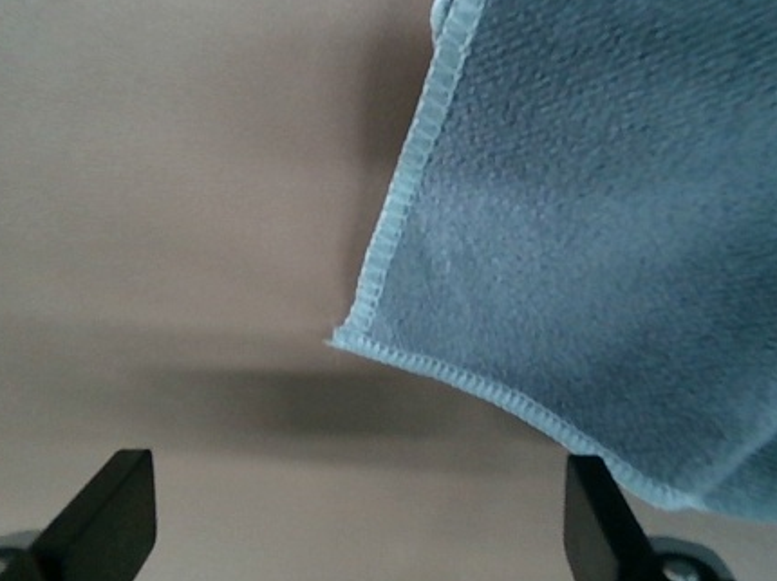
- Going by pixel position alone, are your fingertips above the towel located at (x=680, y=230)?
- No
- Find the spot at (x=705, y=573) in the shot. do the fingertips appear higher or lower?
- Higher
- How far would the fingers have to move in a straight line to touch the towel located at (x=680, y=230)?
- About 92 millimetres
